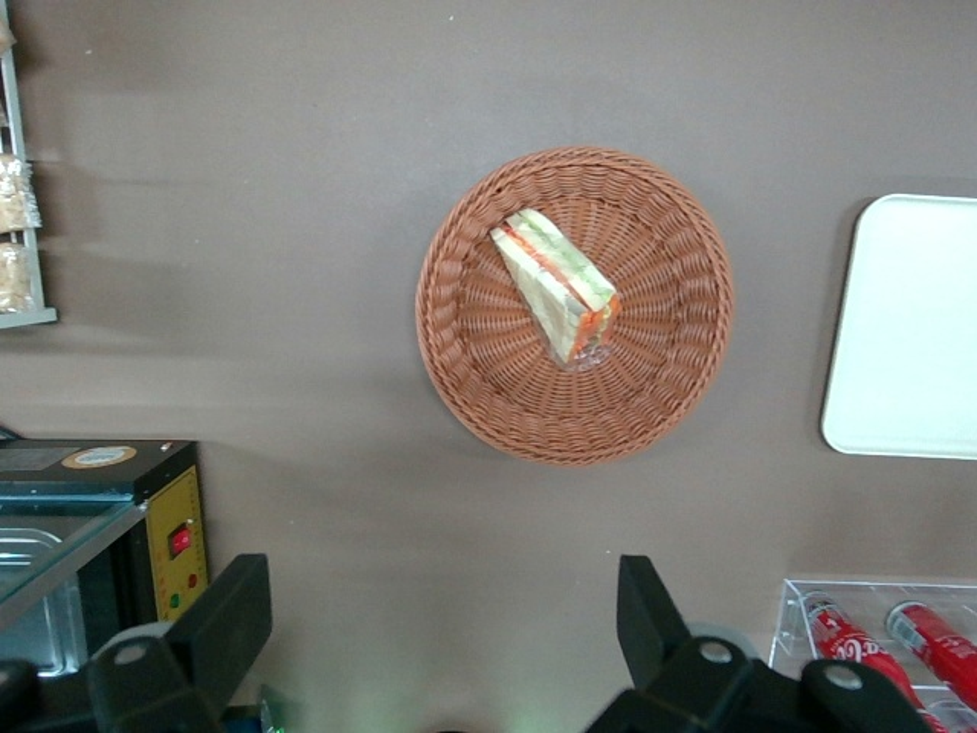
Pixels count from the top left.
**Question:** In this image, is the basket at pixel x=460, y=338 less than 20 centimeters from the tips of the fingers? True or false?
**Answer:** false

